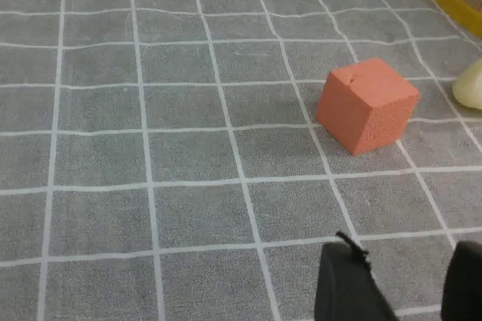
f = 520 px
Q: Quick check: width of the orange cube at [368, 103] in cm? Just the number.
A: 5.3
